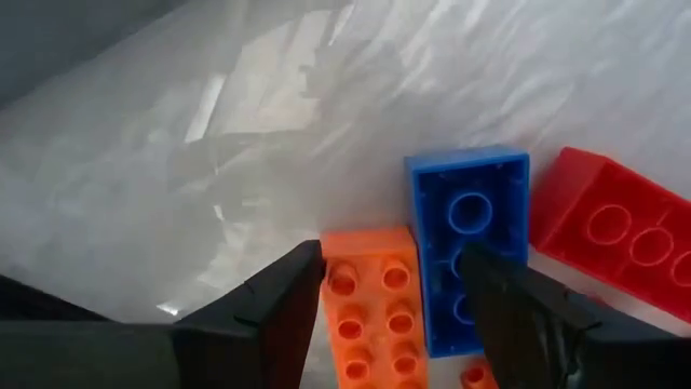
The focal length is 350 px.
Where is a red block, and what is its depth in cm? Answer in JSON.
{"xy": [615, 231], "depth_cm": 9.5}
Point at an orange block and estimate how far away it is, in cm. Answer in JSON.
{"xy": [373, 314], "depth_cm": 11.0}
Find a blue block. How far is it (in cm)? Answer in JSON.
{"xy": [470, 231], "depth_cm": 10.1}
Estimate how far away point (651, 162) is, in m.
0.11
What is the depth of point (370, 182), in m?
0.11
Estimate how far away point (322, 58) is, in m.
0.10
